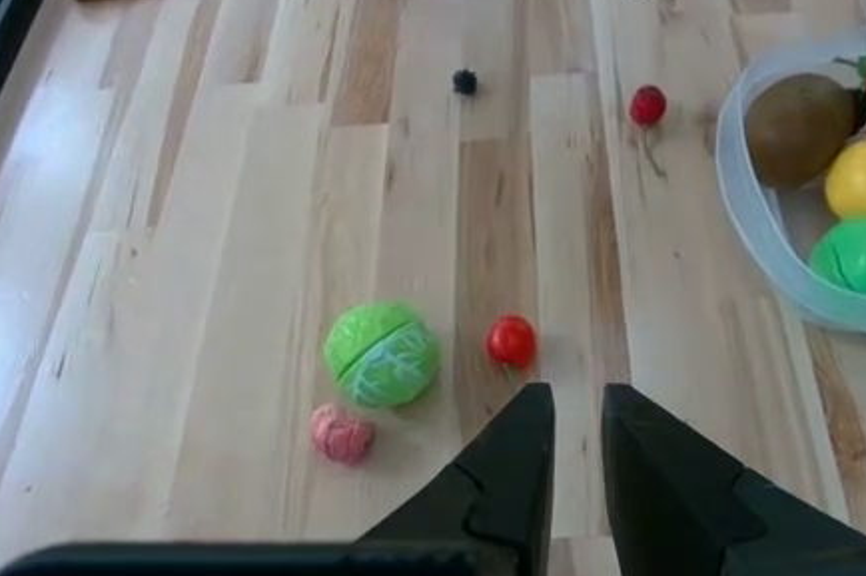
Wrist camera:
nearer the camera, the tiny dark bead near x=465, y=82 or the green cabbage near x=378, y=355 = The green cabbage
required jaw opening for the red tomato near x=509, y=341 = 0.9 in
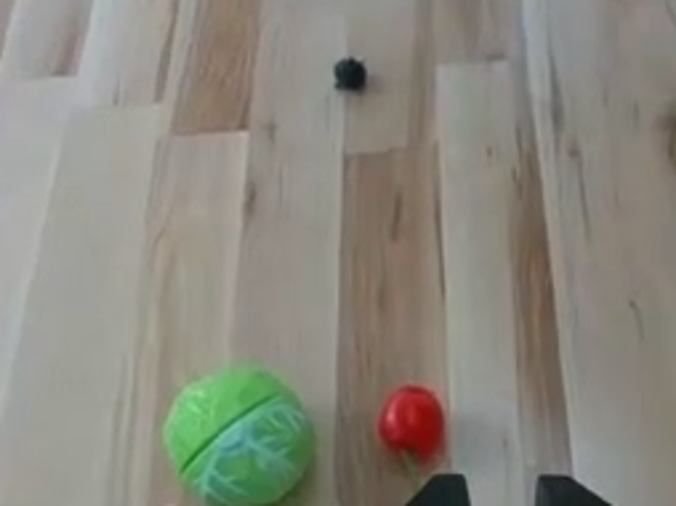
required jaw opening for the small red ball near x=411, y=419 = 1.0 in
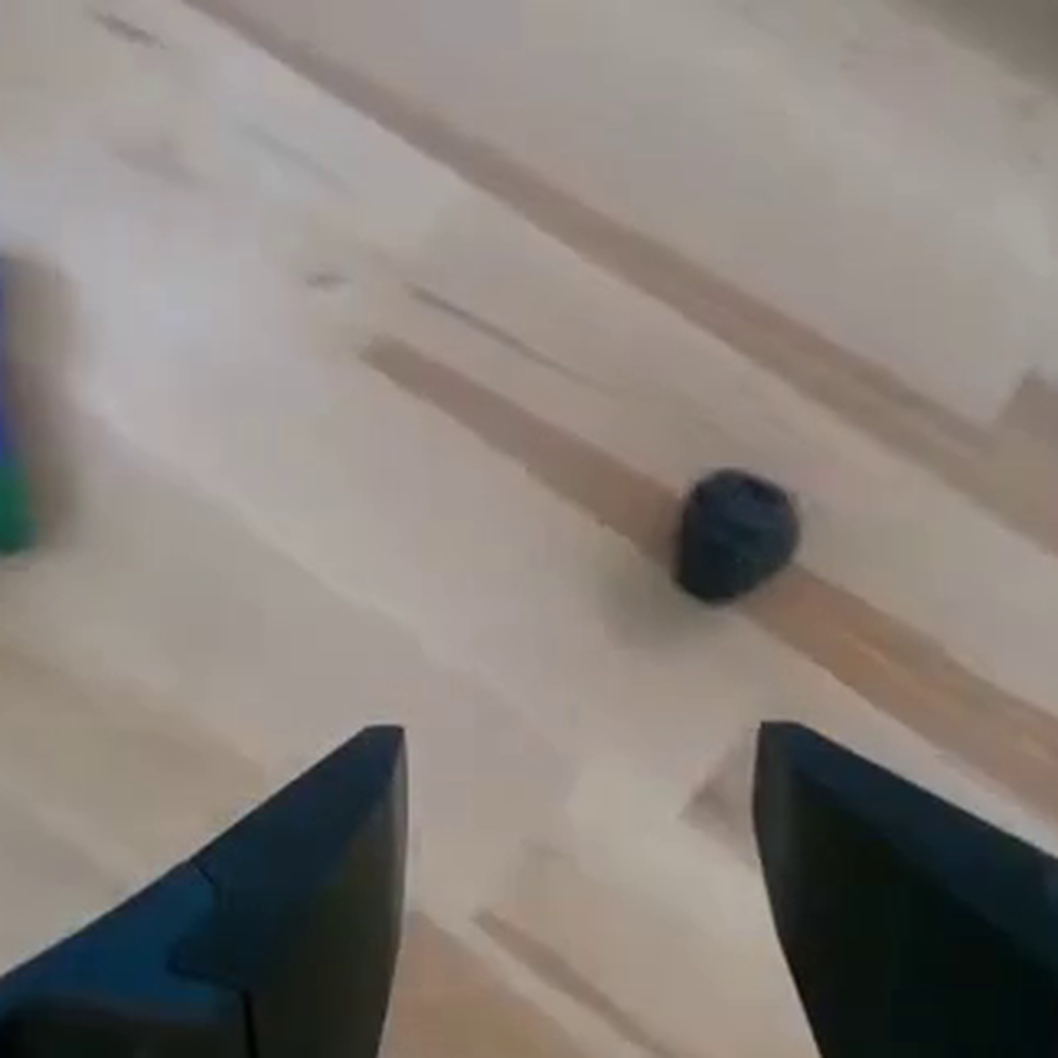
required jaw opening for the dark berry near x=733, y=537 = 0.9 in
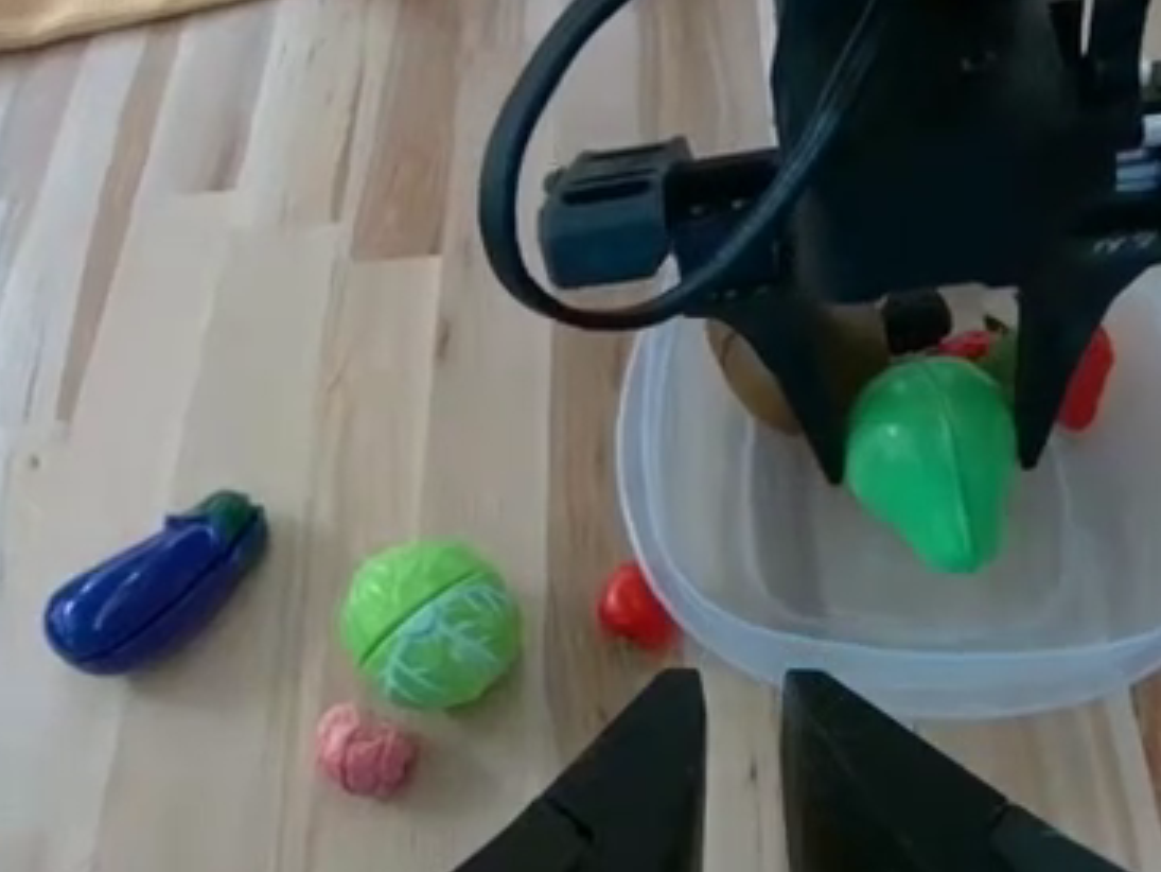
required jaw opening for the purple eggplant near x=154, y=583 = 1.3 in
